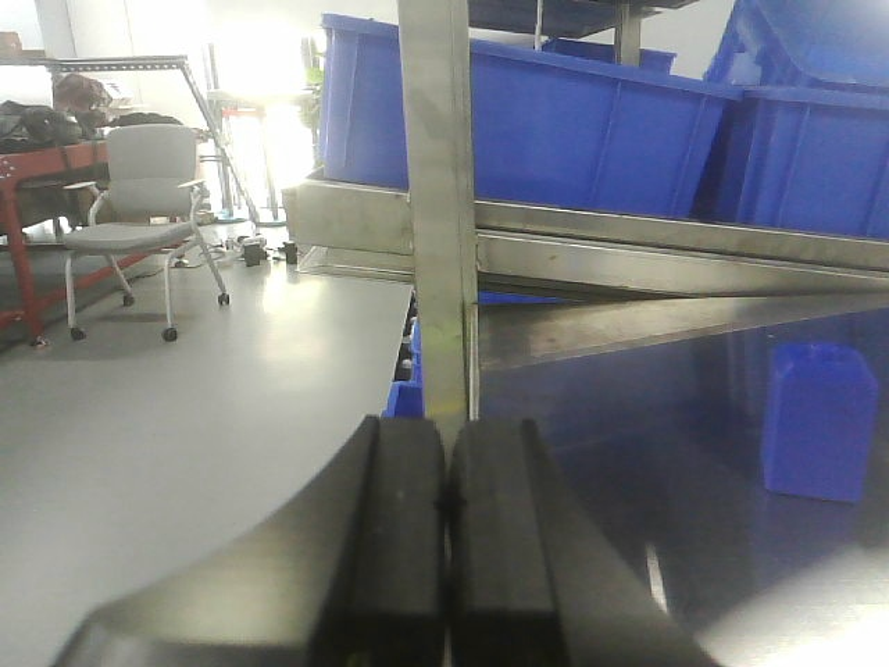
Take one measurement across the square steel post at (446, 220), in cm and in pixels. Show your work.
Physical size ≈ 6.2 cm
Opposite edges: (411, 223), (473, 219)
Apparent size = √((473 - 411)² + (223 - 219)²) = 62 px
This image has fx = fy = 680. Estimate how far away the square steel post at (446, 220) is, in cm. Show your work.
Distance from the camera = focal length · physical size / apparent size = 680 · 6.2 / 62 = 68.0 cm
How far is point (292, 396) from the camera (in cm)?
214.3
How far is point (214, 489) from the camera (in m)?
1.675
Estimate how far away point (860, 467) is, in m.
0.352
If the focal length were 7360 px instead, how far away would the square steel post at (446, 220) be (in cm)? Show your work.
Distance from the camera = focal length · physical size / apparent size = 7360 · 6.2 / 62 = 736.0 cm
